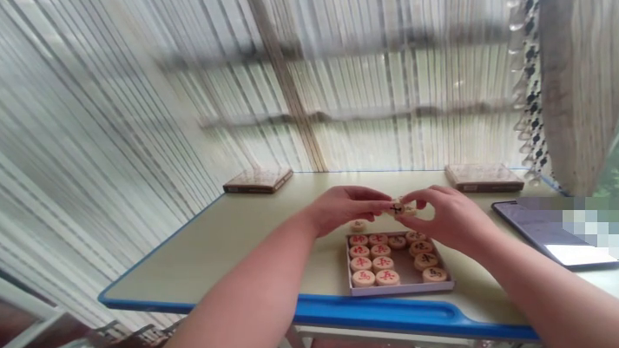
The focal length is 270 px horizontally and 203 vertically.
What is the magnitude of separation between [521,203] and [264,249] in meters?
0.467

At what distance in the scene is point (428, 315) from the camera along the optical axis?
0.237 metres

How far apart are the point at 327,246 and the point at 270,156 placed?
1.221 feet

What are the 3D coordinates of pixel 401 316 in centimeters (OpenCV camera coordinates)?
(9.4, 19.5, 24.5)

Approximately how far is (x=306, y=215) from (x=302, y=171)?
366 millimetres

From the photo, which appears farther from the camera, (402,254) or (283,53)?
(283,53)

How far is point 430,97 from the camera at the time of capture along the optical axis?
0.506 m

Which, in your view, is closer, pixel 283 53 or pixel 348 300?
pixel 348 300

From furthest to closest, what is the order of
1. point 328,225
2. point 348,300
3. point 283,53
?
1. point 283,53
2. point 328,225
3. point 348,300

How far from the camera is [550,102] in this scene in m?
0.366

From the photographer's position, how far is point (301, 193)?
0.673m

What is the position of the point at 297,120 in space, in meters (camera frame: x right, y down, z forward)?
(-0.019, -0.141, 0.589)

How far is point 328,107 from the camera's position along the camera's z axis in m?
0.541

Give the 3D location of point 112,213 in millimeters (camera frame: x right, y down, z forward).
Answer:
(-461, 130, 695)

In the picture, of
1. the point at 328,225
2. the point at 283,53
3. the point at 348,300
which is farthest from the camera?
the point at 283,53

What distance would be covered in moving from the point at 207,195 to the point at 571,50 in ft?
2.354

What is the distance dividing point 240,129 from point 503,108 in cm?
52.6

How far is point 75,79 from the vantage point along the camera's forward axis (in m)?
0.511

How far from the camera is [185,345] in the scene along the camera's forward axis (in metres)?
0.199

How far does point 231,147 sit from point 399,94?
0.403m

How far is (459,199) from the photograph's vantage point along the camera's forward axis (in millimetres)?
286

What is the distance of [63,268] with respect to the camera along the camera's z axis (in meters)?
0.849
